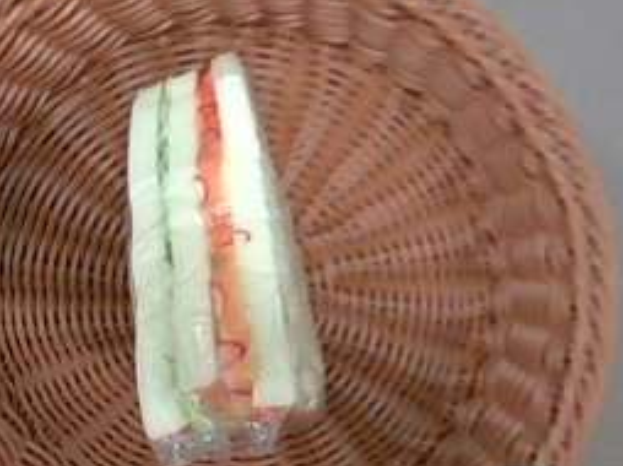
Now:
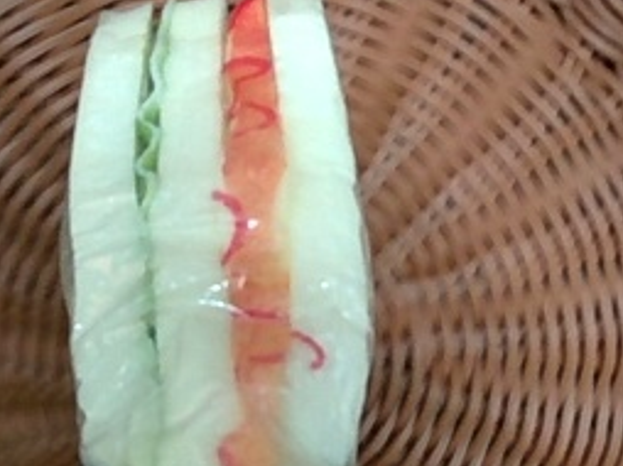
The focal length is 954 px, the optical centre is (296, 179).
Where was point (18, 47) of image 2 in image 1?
[75, 136]
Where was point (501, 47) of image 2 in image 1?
[349, 94]
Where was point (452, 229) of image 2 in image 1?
[336, 202]
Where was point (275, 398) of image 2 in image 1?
[232, 290]
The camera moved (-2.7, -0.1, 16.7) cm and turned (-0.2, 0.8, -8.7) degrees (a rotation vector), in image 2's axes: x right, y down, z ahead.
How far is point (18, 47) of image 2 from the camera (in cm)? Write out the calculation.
Same point in image 1: (75, 136)
Lens distortion: small
Without the rotation = (75, 136) rotated by (0.2, -0.8, 8.7) degrees = (70, 98)
Disparity in x = 70 - 18 = 52 px
Pixels from centre = 70 - 296 = -226 px
Depth = (focal length * move right - pixels from centre * move ahead) / disparity = (954 * (-2.7) - (-226) * 16.7) / 52 = (-2575.8 - (-3774.2)) / 52 = 1198.4 / 52 = 23.0 cm
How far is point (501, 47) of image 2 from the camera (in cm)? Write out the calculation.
Same point in image 1: (349, 94)
Lens distortion: small
Without the rotation = (349, 94) rotated by (0.2, -0.8, 8.7) degrees = (348, 99)
Disparity in x = 348 - 501 = -153 px
Pixels from centre = 348 - 296 = 52 px
Depth = (focal length * move right - pixels from centre * move ahead) / disparity = (954 * (-2.7) - 52 * 16.7) / (-153) = (-2575.8 - 868.4) / (-153) = -3444.2 / (-153) = 22.5 cm
